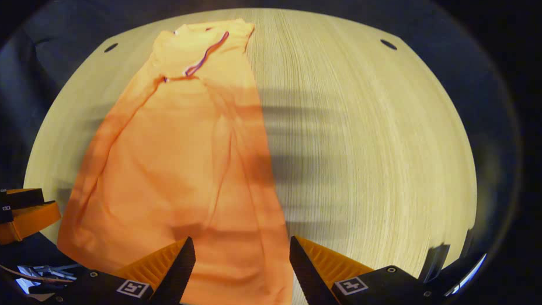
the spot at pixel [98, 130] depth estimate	185 mm
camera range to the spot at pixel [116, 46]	339 mm
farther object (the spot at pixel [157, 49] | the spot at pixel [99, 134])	the spot at pixel [157, 49]
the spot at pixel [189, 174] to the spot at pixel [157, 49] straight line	342 mm
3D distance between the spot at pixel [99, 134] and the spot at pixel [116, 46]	452 mm
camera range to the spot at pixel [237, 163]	188 mm
